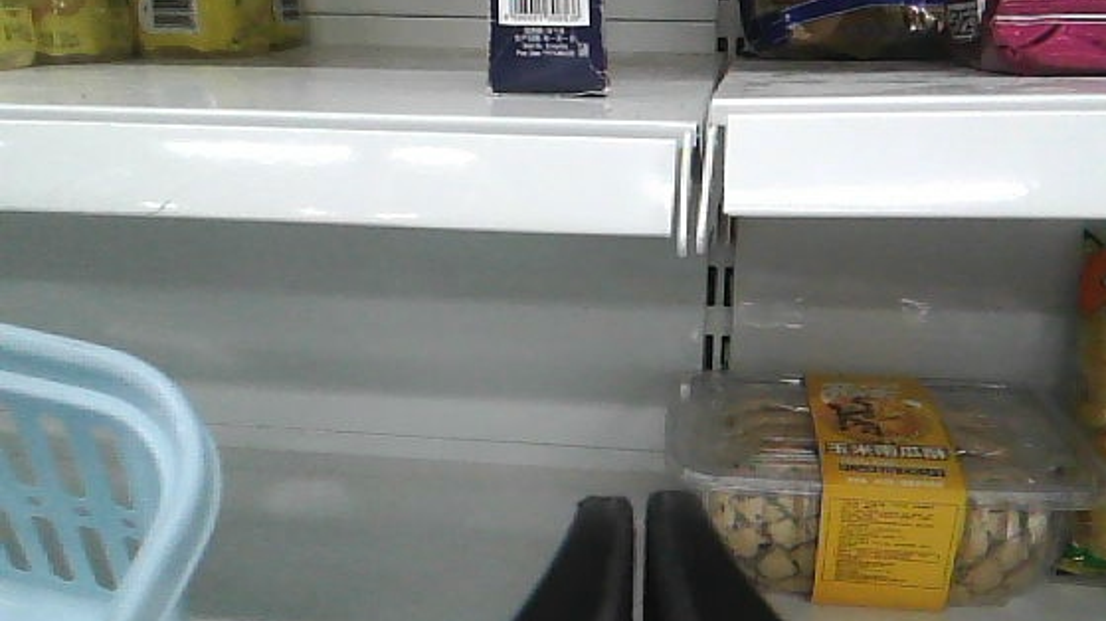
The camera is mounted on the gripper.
where is the yellow label relative to the camera? answer as x, y, z in centimeters, using x right, y down, z forward.
=> (13.6, 9.0, 51.2)
